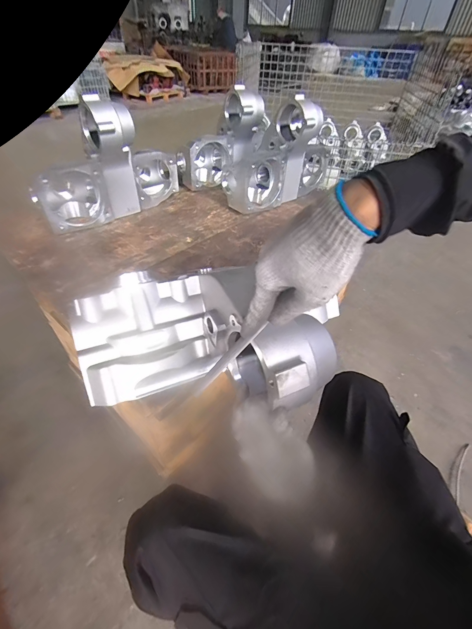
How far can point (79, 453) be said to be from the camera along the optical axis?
901 mm

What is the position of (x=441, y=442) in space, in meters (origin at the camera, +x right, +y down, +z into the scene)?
(0.763, 0.475, 1.094)

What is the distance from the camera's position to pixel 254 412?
1.125 ft

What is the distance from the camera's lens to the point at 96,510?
80.4 cm

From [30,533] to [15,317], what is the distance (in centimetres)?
86.1

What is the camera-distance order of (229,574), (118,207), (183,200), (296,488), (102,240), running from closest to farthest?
(296,488) → (229,574) → (102,240) → (118,207) → (183,200)

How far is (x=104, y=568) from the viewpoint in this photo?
0.733 meters

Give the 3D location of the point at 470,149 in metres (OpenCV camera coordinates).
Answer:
(0.165, -0.116, 0.207)

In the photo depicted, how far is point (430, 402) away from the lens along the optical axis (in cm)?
113.0

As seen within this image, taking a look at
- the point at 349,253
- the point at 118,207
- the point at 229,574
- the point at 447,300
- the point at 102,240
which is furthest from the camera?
the point at 447,300

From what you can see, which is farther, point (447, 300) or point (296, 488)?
point (447, 300)

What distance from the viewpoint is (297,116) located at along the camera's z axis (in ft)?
3.336

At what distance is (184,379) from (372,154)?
214.1cm

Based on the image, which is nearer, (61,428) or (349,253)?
(349,253)

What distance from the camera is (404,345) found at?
49.33 inches

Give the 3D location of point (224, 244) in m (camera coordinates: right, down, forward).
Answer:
(-0.035, -0.219, 0.915)

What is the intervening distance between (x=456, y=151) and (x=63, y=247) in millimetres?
948

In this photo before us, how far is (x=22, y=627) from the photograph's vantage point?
2.118ft

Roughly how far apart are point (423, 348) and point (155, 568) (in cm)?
124.8

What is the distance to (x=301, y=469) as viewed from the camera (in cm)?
31.8

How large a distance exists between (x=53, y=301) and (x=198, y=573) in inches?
24.44

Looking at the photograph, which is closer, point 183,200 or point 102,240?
point 102,240

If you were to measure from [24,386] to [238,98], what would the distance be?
1293mm
